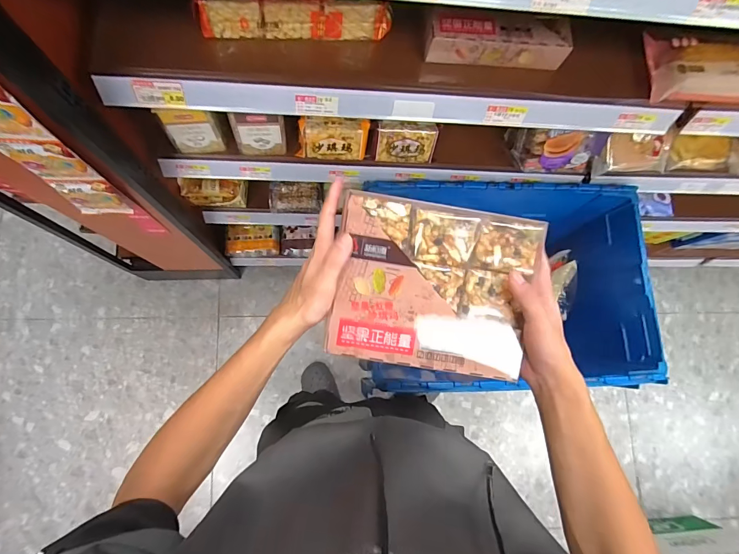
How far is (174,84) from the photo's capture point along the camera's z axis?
1.748ft

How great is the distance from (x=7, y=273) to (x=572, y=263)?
1.925m

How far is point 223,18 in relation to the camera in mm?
520

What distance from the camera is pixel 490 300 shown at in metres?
0.411

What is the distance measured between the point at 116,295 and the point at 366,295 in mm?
1396

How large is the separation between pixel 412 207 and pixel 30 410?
1628 mm

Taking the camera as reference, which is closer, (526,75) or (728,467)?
(526,75)

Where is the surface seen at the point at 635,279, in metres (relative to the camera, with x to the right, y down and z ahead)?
(0.565, 0.006, 0.838)

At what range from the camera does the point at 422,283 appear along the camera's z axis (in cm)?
39.7

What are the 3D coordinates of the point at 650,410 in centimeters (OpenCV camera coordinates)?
(114.9, 55.0, 160.0)

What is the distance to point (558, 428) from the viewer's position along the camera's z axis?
39.8 centimetres

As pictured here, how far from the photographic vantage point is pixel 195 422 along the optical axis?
1.189 ft

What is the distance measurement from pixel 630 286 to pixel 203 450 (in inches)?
34.75

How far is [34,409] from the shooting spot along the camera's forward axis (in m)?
1.285

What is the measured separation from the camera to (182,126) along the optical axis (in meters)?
0.658

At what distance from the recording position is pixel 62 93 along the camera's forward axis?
1.498 ft

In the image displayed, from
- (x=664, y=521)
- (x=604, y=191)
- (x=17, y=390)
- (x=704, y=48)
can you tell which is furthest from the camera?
(x=664, y=521)

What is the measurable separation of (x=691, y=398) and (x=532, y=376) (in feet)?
5.683

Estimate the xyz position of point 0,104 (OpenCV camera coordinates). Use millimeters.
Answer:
(-406, -189, 404)

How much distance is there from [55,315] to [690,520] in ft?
8.380

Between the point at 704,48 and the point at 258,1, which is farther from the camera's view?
the point at 704,48

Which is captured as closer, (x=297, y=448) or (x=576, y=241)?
(x=297, y=448)

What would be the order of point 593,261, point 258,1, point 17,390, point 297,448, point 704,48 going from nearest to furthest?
point 297,448 → point 258,1 → point 704,48 → point 593,261 → point 17,390
